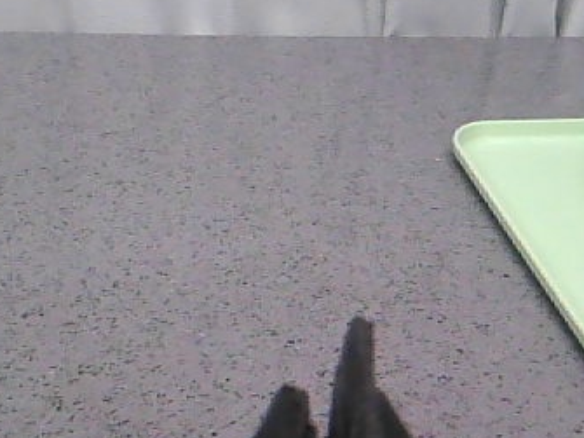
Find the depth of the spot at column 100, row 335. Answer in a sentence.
The estimated depth of the spot at column 100, row 335 from the camera is 38.9 cm.
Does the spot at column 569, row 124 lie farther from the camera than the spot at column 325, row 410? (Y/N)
Y.
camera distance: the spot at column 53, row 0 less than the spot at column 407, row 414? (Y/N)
N.
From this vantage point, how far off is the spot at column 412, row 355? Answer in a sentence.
The picture puts the spot at column 412, row 355 at a depth of 38.4 cm.
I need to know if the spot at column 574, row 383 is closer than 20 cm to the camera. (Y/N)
N.
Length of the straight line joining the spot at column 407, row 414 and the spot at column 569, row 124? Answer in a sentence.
The distance of the spot at column 407, row 414 from the spot at column 569, row 124 is about 30.8 cm.
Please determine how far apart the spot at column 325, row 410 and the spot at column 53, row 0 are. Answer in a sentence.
The spot at column 325, row 410 and the spot at column 53, row 0 sit about 47.8 cm from each other.
